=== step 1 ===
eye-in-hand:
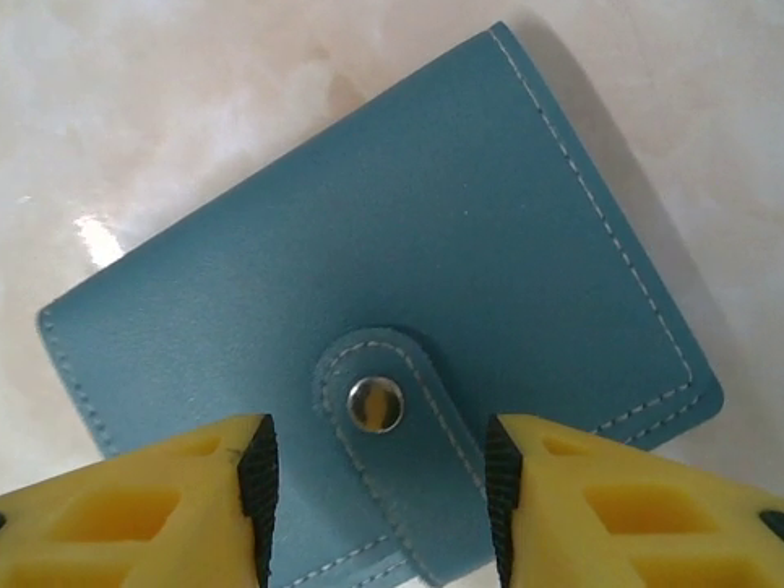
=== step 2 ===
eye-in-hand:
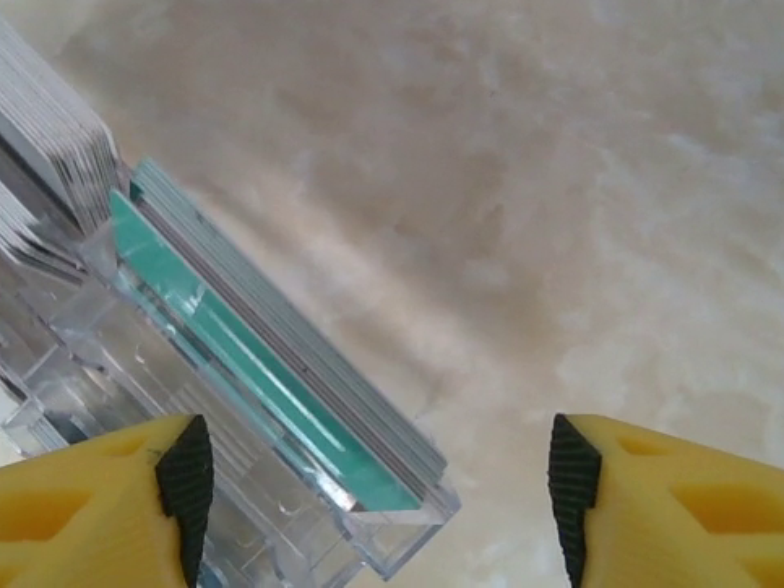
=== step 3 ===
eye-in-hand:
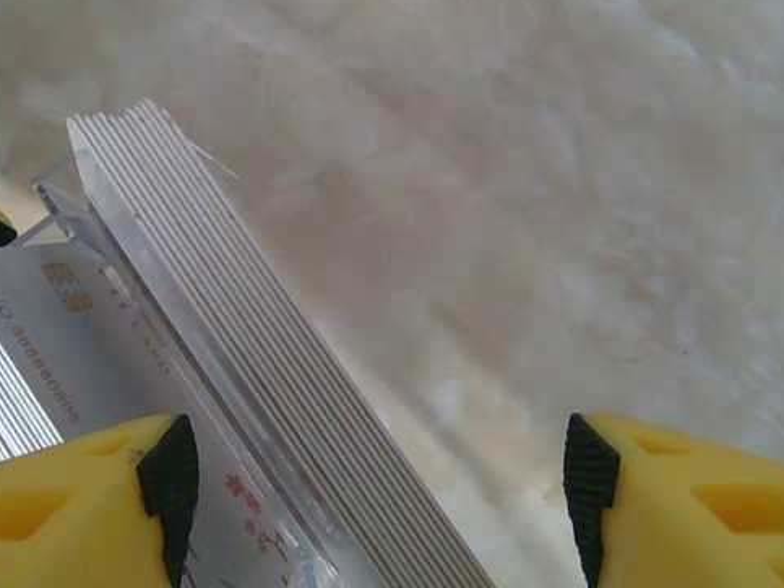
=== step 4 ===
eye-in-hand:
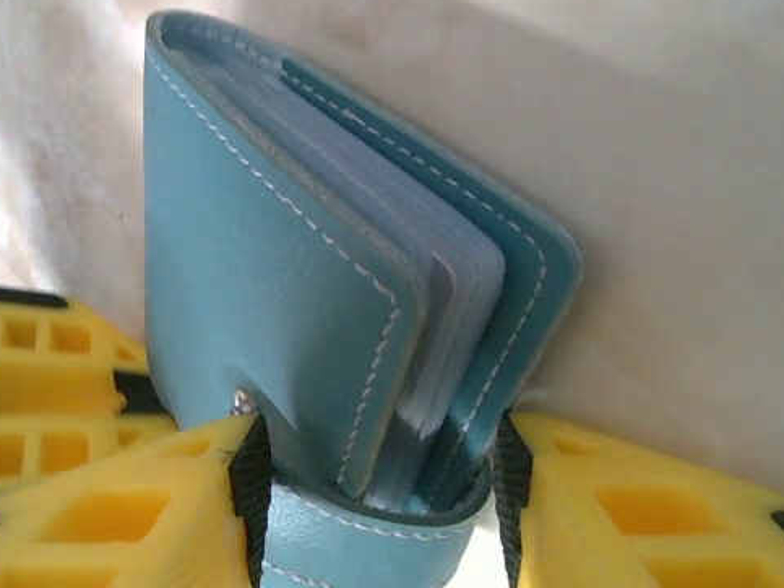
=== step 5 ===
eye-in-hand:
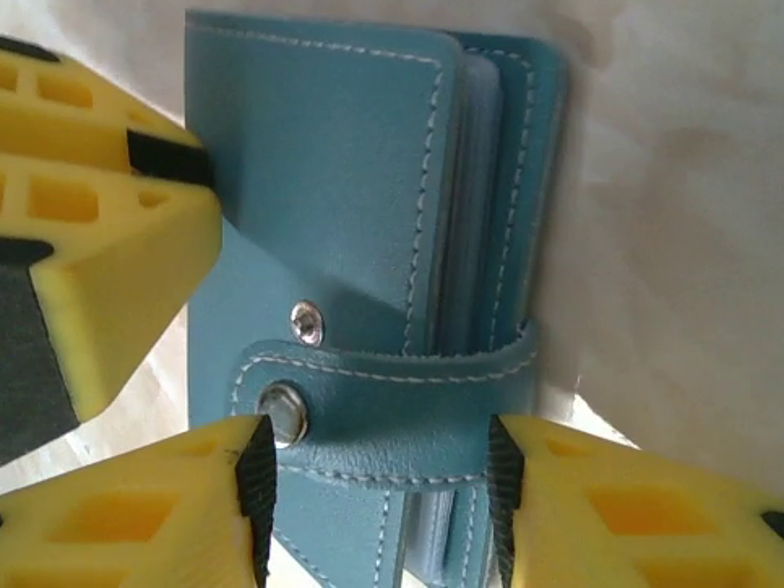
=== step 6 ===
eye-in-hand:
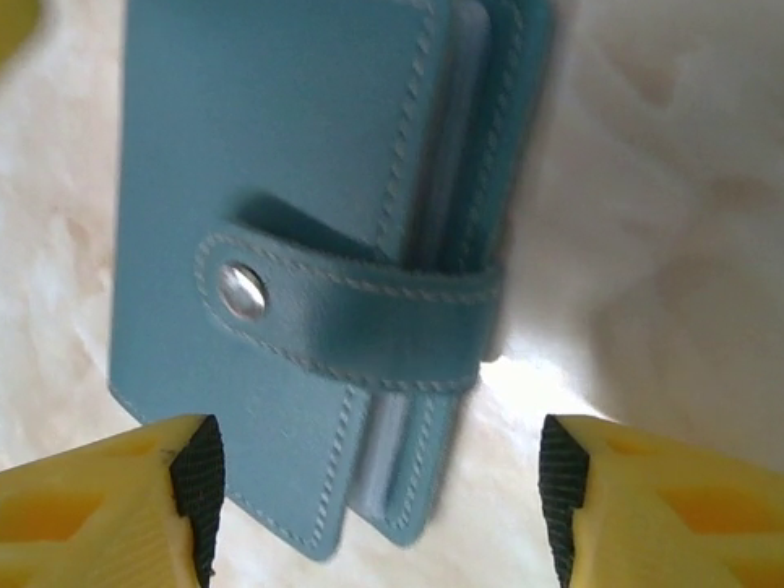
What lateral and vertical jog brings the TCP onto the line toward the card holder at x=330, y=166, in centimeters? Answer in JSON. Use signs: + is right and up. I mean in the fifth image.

{"right_cm": -0.8, "up_cm": 3.4}

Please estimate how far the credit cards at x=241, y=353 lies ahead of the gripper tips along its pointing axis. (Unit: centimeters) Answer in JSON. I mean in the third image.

{"value_cm": 0.5}

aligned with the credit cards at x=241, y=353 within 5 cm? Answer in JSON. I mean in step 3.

{"value": true}

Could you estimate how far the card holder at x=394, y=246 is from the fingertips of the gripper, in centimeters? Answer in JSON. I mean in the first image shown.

{"value_cm": 3.3}

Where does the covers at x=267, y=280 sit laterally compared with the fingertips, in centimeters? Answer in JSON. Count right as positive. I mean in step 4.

{"right_cm": -1.7}

